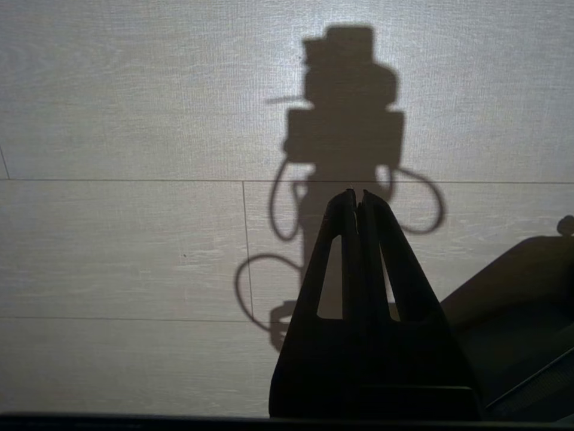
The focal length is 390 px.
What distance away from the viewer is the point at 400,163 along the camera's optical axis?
431 millimetres

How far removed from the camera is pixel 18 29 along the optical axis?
0.43m

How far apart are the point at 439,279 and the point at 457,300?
0.133ft

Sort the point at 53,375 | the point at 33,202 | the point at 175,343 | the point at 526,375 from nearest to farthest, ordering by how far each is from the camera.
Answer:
the point at 526,375 < the point at 33,202 < the point at 175,343 < the point at 53,375

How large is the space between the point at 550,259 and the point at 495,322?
10.3cm

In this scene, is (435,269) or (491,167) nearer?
(491,167)

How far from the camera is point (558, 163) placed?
41.1cm

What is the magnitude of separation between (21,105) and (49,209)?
0.404 feet

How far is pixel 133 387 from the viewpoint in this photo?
584 millimetres

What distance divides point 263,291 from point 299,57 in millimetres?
282

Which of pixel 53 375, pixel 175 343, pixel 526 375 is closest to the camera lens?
pixel 526 375

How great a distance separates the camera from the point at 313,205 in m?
0.46

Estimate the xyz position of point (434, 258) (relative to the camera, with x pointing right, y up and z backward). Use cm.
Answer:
(18.2, -5.3, -46.4)

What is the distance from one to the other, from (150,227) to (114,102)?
148 millimetres

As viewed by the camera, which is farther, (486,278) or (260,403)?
(260,403)

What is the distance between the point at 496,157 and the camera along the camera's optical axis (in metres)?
0.42

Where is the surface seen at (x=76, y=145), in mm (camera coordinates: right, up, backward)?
(-240, 80, -467)

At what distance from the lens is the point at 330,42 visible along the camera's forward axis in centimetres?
39.8

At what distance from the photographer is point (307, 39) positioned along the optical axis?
40.0cm

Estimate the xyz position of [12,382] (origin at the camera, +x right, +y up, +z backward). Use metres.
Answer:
(-0.407, -0.248, -0.610)

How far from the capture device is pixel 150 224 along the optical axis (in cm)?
49.0

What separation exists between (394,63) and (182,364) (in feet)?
1.57
